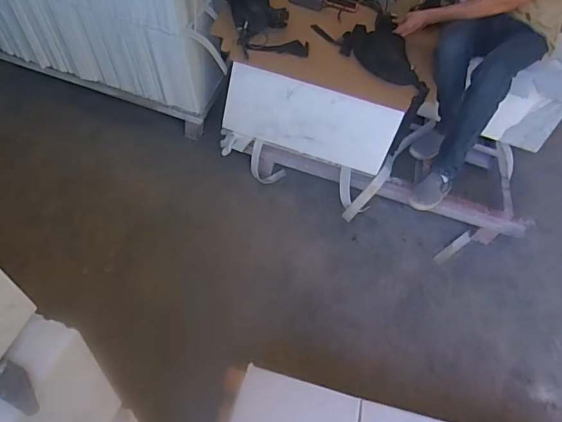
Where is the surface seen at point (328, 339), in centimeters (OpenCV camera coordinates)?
(16.2, 43.6, 152.0)

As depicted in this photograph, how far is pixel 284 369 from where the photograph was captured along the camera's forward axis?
1490 millimetres

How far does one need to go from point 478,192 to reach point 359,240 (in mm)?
558

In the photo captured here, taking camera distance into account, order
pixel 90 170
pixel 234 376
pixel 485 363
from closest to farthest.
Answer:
pixel 234 376, pixel 485 363, pixel 90 170

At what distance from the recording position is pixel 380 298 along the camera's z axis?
1566 millimetres

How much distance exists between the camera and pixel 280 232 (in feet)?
5.442

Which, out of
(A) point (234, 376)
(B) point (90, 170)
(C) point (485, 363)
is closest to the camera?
(A) point (234, 376)

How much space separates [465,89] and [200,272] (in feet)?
3.611

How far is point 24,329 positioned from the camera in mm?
559

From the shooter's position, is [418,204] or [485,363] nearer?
[485,363]

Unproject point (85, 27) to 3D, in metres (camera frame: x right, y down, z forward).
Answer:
(-0.649, -0.608, 1.489)

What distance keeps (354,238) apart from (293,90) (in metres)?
0.582

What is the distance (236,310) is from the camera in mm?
1559

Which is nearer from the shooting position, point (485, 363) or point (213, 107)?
point (485, 363)

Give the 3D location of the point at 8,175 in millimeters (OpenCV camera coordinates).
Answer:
(-933, -120, 1540)

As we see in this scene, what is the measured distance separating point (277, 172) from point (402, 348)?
2.641 ft

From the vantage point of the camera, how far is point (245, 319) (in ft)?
5.089

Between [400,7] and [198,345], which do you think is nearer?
[198,345]

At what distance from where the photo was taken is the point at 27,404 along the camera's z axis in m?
0.518

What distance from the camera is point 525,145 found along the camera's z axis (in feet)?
6.167

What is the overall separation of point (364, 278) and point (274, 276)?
0.319 metres

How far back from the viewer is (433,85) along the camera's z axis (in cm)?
154.6

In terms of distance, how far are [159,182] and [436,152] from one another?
3.460ft
